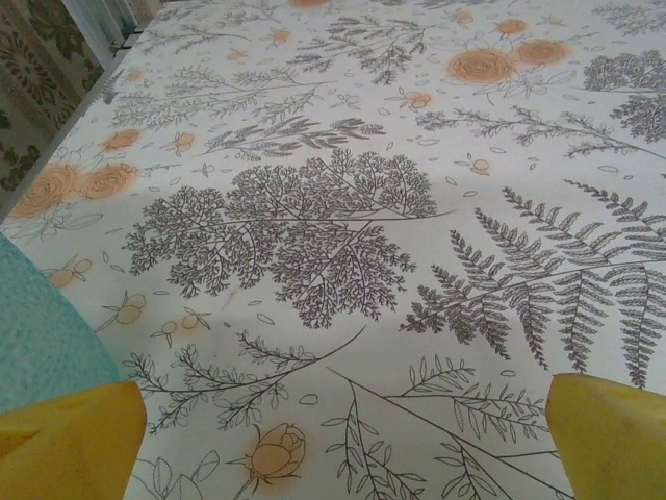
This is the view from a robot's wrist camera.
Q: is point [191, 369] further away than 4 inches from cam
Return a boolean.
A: True
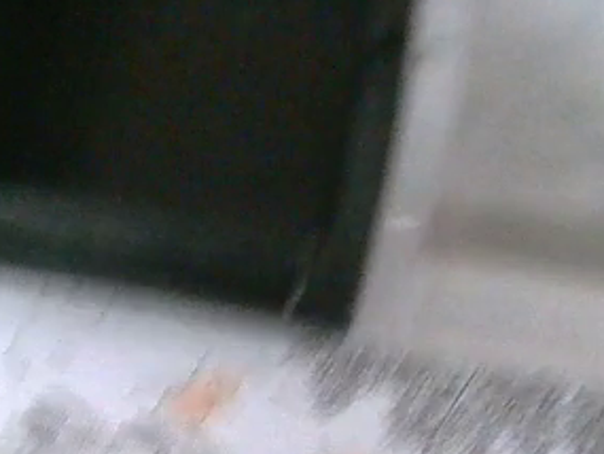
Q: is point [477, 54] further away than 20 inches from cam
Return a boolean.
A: False
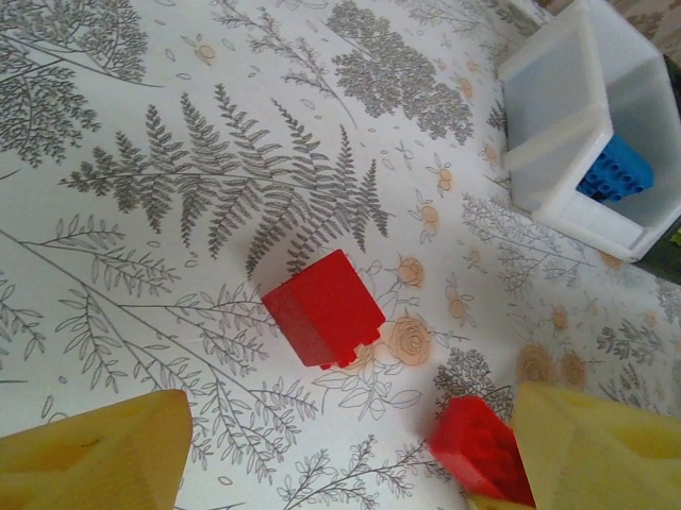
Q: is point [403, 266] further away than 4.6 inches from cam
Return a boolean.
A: True
